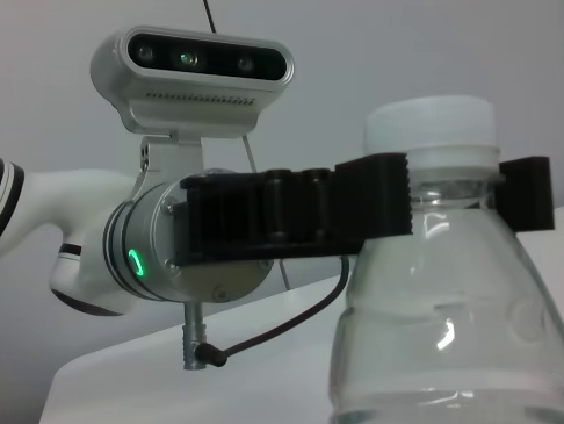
distance to the spot at pixel (216, 146) minus distance to the spot at pixel (132, 416) (cm): 12.6
far object the spot at pixel (288, 278) vs the spot at pixel (295, 394): spot at pixel (288, 278)
measured depth of the spot at pixel (56, 251) (cm): 71.4
